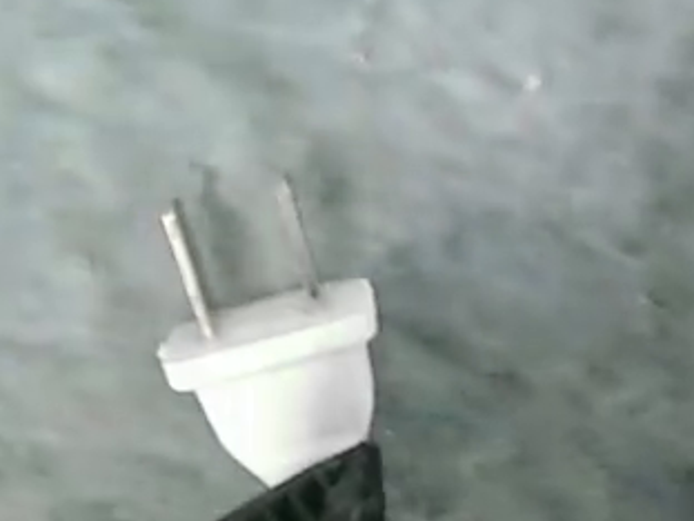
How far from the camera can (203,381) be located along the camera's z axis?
130 mm

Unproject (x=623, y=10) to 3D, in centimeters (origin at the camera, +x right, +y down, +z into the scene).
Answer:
(3.5, -3.1, 12.7)

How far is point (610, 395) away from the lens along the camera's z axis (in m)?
0.140

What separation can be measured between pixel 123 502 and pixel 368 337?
43mm

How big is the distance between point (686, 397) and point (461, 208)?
0.043 m

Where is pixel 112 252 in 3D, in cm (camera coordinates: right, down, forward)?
(-3.0, -0.1, 13.3)

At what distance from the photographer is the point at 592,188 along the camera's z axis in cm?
13.2

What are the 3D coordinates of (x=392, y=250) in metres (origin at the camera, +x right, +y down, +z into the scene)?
(0.006, -0.001, 0.134)

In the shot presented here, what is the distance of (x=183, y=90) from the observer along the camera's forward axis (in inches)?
5.05

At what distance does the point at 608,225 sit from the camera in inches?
5.26

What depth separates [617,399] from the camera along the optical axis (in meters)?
0.140

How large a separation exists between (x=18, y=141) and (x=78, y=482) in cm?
4.7

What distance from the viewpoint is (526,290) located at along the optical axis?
136 mm

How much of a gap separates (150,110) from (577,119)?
0.054m

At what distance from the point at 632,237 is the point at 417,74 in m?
0.036

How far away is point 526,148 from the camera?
131mm

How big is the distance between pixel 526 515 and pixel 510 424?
0.015m

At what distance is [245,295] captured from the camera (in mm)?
135
